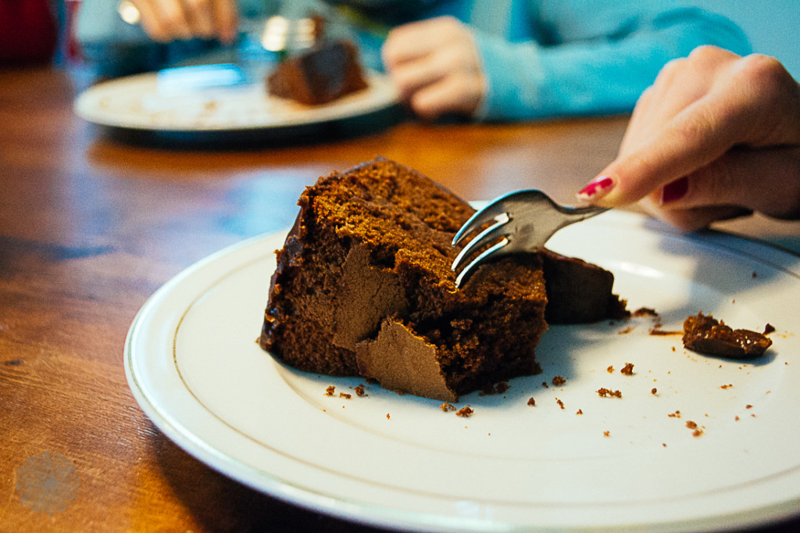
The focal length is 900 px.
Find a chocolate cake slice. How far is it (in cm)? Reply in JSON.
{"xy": [406, 290], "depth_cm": 29.1}
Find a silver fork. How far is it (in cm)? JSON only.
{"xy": [513, 227], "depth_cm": 30.8}
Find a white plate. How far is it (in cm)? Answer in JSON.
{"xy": [216, 105], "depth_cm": 58.9}
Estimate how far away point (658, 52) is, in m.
0.593
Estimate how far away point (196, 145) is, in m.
0.545
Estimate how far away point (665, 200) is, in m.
0.355
